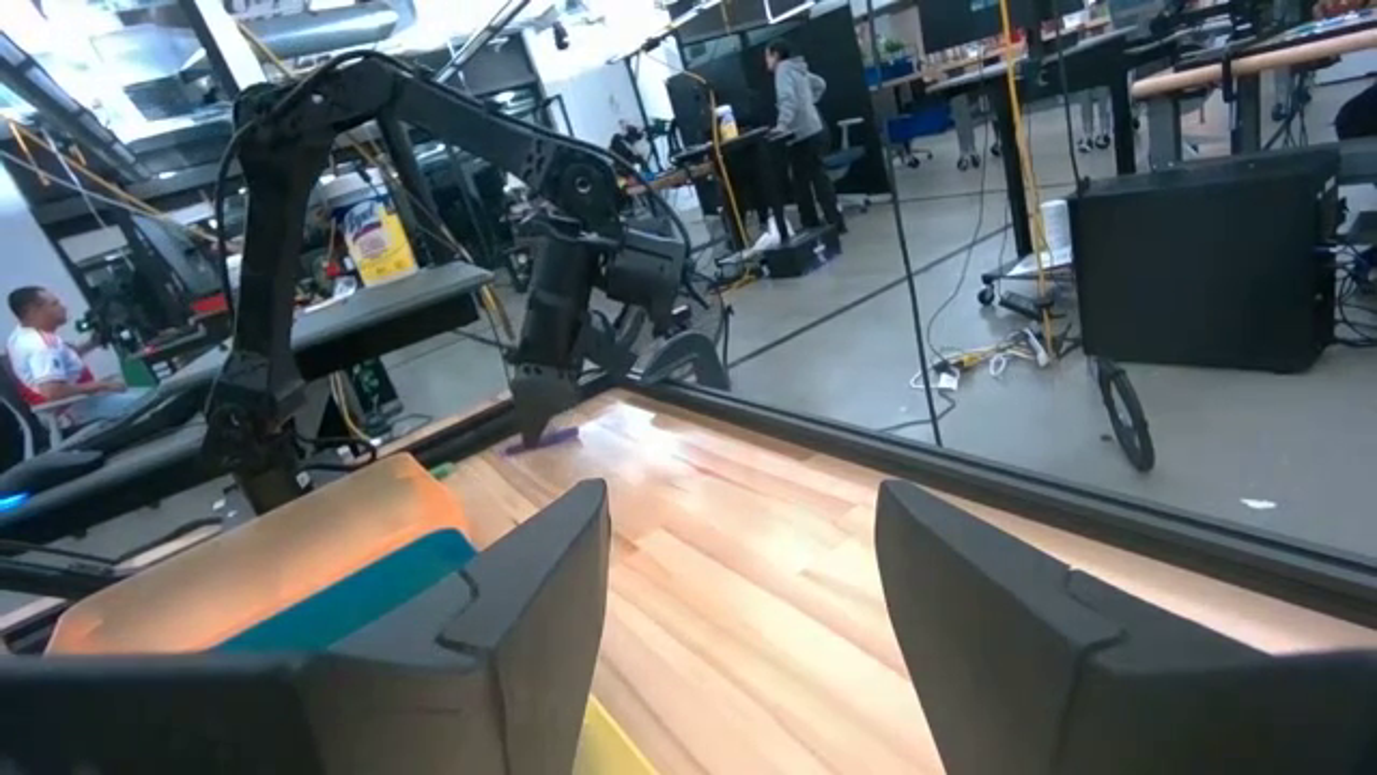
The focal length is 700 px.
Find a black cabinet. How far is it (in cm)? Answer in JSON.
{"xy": [1208, 272], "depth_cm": 186.4}
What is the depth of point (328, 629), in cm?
39.5
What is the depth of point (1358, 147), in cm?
181.7
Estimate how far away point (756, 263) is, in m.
4.655
